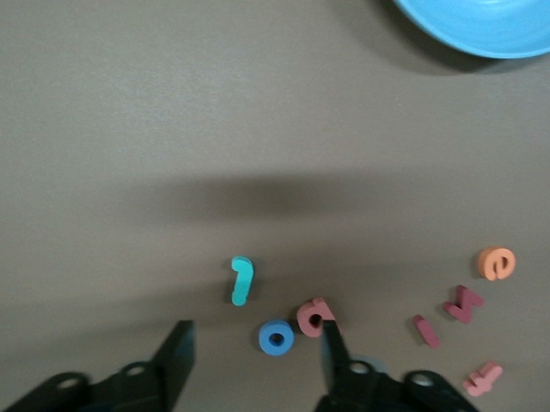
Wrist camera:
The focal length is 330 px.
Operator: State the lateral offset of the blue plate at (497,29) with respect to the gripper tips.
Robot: 0.149 metres to the right
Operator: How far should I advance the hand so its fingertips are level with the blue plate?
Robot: 0.061 metres
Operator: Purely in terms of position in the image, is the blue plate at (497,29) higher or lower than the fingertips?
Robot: higher
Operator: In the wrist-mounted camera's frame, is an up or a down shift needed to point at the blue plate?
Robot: up
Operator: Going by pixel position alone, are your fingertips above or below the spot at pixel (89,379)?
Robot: above
